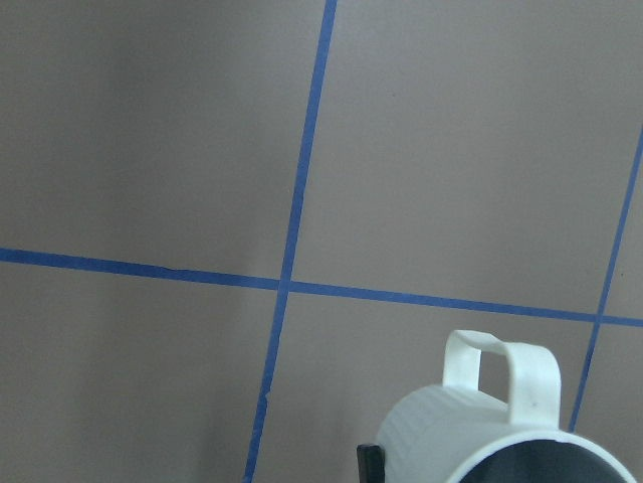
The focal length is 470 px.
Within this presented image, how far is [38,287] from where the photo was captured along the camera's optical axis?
34.8 centimetres

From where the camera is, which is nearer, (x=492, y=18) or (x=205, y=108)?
(x=205, y=108)

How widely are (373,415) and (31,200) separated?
354 millimetres

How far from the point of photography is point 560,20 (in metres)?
0.474

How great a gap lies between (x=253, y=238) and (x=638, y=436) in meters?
0.582

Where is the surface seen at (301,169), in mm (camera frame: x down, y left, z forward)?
(-65, 17, 405)

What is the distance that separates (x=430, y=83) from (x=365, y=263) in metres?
0.178

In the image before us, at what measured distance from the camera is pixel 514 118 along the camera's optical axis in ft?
1.549

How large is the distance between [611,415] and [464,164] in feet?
1.286

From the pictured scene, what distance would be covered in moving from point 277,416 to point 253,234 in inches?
6.68

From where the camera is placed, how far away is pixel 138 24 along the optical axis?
346 millimetres

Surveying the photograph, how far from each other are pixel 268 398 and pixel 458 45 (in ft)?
1.219

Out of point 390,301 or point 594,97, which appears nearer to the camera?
point 390,301

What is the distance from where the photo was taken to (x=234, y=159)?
38.4 cm

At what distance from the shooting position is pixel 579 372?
21.90 inches

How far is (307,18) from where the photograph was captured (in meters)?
0.387

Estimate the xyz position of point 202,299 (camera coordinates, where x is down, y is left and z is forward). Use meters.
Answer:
(0.046, 0.100, 0.391)

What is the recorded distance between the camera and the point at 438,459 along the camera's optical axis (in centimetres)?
17.5

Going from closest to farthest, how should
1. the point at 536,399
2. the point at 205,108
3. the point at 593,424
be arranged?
the point at 536,399 → the point at 205,108 → the point at 593,424

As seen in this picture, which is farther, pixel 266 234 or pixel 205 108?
pixel 266 234

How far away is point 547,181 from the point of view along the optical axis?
1.634ft

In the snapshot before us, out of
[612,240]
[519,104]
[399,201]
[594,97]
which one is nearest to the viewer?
[399,201]

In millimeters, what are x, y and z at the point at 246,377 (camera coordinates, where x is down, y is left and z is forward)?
(118, 67, 414)
